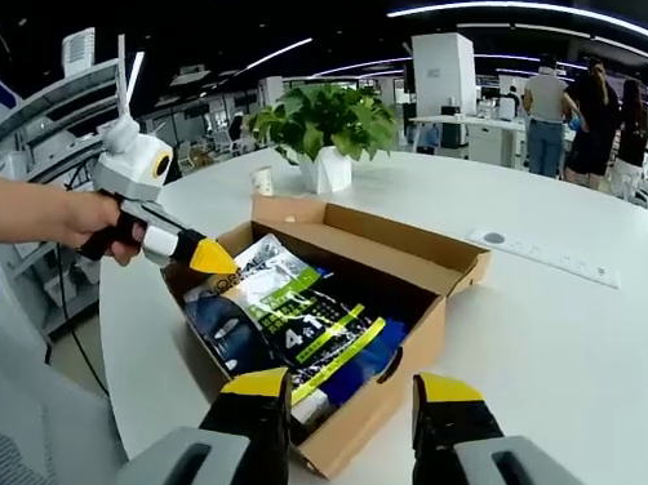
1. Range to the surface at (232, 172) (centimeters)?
124.7 cm
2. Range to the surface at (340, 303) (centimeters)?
23.0 cm
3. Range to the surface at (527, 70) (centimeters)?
400.2 cm
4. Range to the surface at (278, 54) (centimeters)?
485.3 cm
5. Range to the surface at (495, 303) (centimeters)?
28.3 cm
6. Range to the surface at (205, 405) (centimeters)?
22.4 cm
